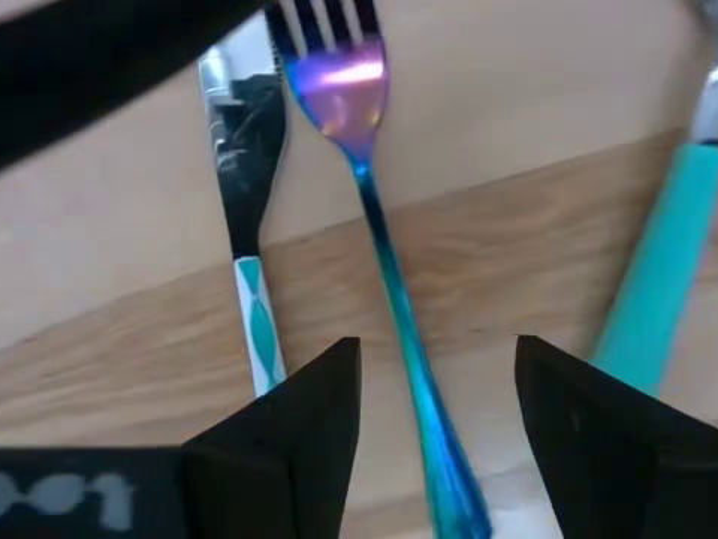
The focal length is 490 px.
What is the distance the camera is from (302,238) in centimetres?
14.1

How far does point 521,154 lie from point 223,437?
0.105m

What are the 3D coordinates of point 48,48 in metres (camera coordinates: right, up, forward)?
(-0.078, 0.056, 0.129)

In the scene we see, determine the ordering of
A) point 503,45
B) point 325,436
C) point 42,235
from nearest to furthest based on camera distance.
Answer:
point 325,436, point 503,45, point 42,235

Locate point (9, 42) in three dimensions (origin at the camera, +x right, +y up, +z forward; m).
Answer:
(-0.087, 0.057, 0.129)

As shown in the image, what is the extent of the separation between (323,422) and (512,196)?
89 mm

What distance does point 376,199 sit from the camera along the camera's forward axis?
135 millimetres

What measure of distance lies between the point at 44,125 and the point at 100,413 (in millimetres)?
90

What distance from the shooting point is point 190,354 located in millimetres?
155

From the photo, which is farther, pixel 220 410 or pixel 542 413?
pixel 220 410

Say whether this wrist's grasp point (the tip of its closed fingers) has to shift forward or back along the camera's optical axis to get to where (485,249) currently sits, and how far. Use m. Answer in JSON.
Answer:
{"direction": "forward", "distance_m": 0.031}

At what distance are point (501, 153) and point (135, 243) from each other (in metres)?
0.107

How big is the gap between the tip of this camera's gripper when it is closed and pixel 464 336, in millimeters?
42

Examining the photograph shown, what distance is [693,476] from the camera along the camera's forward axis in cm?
4.9

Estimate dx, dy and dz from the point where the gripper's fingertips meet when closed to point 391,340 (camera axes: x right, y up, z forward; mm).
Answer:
(-9, -2, 42)

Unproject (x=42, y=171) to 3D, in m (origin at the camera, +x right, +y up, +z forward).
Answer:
(-0.086, 0.027, 0.139)

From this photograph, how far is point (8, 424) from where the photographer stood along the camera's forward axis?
0.168 m

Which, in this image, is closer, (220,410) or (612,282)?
(612,282)

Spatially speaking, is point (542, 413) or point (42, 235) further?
point (42, 235)

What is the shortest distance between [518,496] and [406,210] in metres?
0.111

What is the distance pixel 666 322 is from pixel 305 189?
4.20 inches

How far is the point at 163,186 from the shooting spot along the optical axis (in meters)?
0.139

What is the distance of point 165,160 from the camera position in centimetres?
13.6

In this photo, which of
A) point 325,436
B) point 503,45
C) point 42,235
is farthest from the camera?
point 42,235

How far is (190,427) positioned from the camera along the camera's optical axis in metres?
0.164

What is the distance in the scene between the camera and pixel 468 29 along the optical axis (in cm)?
12.1

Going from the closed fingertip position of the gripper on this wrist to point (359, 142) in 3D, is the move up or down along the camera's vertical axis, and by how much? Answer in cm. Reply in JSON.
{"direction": "up", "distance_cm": 5.4}
